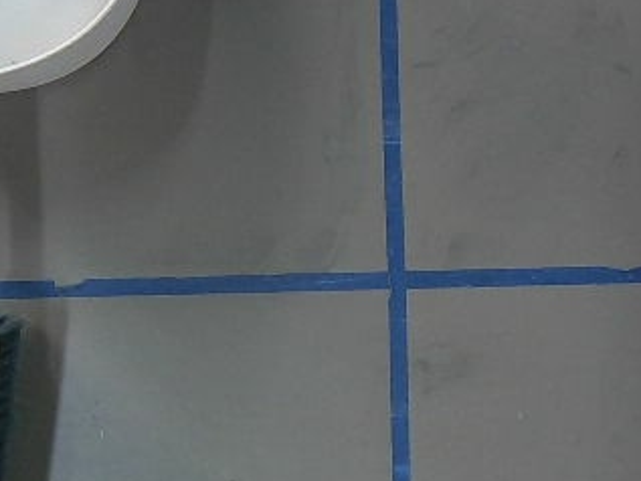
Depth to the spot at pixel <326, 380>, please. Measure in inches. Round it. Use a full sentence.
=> In camera coordinates, the spot at pixel <326, 380> has a depth of 20 in.
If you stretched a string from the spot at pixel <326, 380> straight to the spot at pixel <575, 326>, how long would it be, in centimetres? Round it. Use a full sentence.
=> Taking depth into account, the spot at pixel <326, 380> and the spot at pixel <575, 326> are 14 cm apart.
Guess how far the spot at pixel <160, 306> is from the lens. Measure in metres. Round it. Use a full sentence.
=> The distance between the lens and the spot at pixel <160, 306> is 0.52 m.
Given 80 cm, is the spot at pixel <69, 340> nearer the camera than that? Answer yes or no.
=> Yes.
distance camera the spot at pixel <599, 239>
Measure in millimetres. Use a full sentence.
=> In this image, the depth of the spot at pixel <599, 239> is roughly 513 mm.
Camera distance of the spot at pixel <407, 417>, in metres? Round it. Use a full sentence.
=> The spot at pixel <407, 417> has a depth from the camera of 0.51 m.
